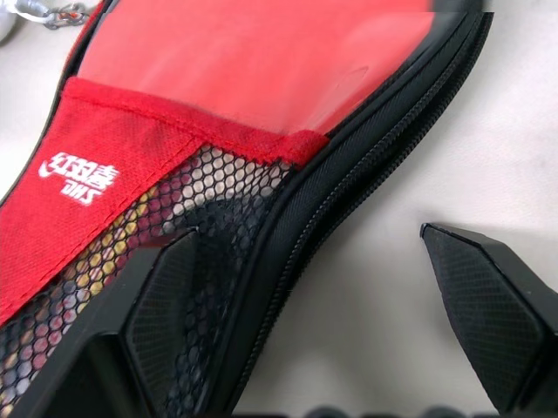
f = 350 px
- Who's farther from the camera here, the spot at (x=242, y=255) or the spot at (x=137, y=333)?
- The spot at (x=242, y=255)
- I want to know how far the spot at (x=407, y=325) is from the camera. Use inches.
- About 3.9 inches
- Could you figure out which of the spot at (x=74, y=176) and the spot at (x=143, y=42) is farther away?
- The spot at (x=143, y=42)
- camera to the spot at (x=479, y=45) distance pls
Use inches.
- About 4.4 inches
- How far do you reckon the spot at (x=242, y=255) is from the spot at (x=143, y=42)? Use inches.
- About 4.2 inches
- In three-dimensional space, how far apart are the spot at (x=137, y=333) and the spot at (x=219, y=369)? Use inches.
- About 1.3 inches
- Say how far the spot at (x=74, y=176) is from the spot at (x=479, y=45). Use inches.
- About 5.6 inches
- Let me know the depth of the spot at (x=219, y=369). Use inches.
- About 3.4 inches
